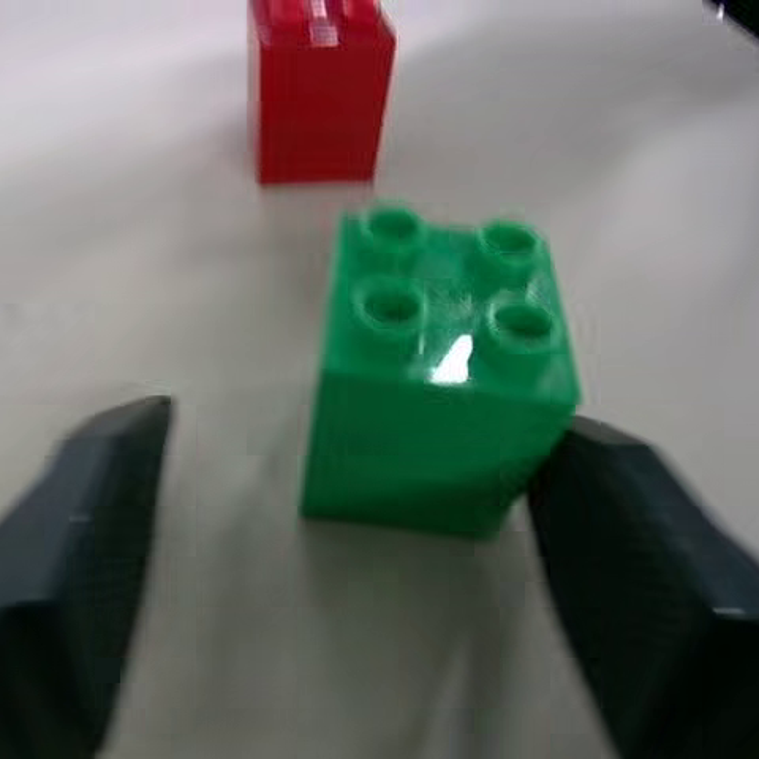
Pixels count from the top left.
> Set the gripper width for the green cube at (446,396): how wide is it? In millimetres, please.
32 mm
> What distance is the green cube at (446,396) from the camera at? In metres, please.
0.078 m
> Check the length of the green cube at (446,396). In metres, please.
0.049 m
